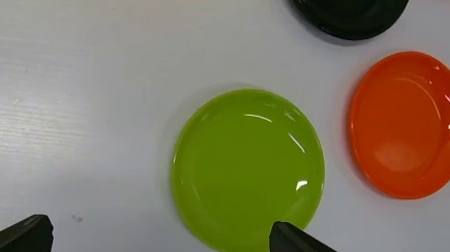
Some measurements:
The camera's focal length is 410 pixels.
To centre the orange plate at (408, 109) in the next shot, should the wrist yaw left or right? Return JSON.
=> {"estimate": "right"}
Would the orange plate at (408, 109) be in the half of this photo touching the neighbouring image if the neighbour went on the right? Return JSON.
=> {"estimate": "yes"}
